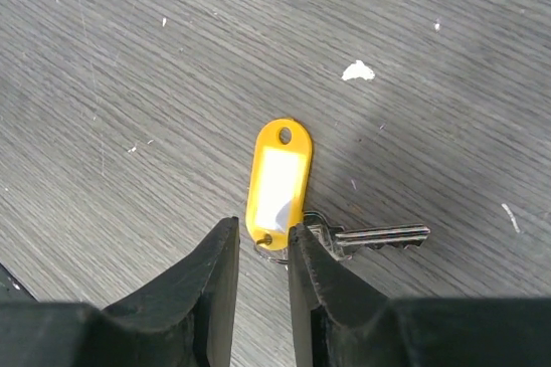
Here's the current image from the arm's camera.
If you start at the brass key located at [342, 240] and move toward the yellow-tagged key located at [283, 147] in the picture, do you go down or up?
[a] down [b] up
b

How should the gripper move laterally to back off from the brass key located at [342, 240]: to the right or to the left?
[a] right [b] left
b

